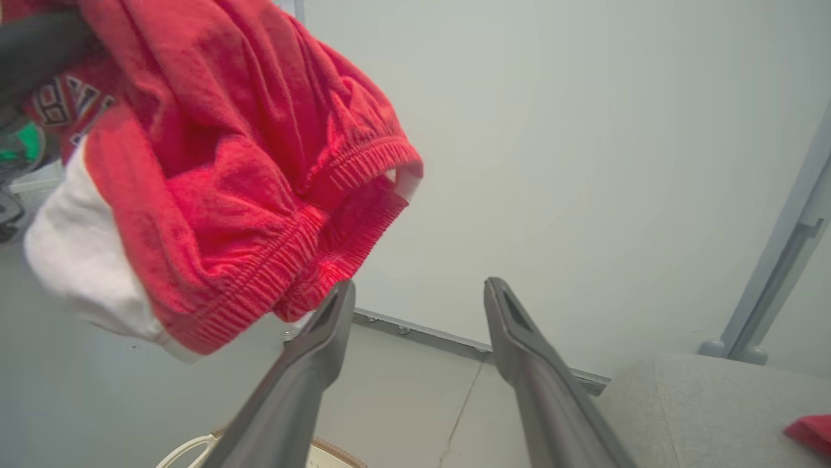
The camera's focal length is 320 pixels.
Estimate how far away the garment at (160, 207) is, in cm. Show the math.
Real size ≈ 13.1 cm
Opposite edges: (80, 312), (302, 26)
Size in pixels = √((302 − 80)² + (312 − 26)²) = 362 px
Distance = focal length × real size / size in pixels = 320 × 13.1 / 362 = 11.6 cm
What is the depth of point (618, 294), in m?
0.633
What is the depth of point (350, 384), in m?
0.734
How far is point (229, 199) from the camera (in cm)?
10.9
